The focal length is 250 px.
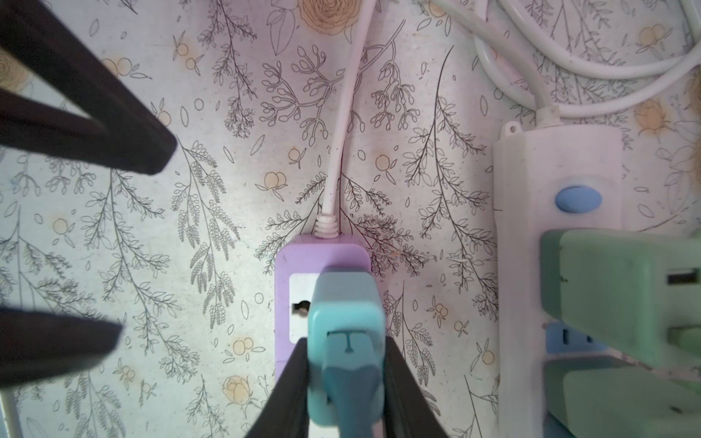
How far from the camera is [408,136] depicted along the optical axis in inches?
5.98

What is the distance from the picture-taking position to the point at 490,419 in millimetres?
162

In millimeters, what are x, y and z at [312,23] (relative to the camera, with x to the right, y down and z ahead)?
(-20, -108, 148)

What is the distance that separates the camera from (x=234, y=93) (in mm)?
149

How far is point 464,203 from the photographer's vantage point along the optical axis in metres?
0.154

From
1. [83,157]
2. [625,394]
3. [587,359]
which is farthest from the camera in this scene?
[587,359]

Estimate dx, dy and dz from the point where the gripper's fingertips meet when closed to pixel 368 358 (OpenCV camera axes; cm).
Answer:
(0.6, -1.2, -2.4)

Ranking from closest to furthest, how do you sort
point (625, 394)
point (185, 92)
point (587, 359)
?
point (625, 394), point (587, 359), point (185, 92)

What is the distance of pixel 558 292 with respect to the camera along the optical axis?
4.54 inches

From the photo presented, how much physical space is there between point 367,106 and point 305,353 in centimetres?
12.8

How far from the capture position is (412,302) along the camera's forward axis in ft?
0.514

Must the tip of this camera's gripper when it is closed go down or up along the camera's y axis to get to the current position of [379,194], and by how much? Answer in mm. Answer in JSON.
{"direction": "up", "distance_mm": 63}

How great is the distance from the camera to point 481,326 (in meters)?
0.158

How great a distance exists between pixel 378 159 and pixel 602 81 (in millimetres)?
147

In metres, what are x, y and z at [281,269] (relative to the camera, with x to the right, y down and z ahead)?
(-0.032, 0.025, 0.123)

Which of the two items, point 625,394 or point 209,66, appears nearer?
point 625,394

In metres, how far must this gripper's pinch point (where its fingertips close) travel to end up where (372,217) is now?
0.078

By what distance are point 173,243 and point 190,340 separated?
0.059 metres

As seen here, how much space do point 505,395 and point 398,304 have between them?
8.3 centimetres

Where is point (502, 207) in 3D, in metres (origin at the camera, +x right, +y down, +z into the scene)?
(0.092, -0.004, 0.145)

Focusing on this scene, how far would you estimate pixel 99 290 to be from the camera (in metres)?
0.154

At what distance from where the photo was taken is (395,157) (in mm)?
152

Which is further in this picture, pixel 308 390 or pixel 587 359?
pixel 587 359

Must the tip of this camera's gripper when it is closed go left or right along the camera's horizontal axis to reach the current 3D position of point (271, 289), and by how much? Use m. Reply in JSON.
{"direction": "left", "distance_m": 0.048}

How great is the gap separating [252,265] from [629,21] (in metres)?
0.272

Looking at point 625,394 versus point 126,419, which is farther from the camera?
point 126,419

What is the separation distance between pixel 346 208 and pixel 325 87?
0.070 m
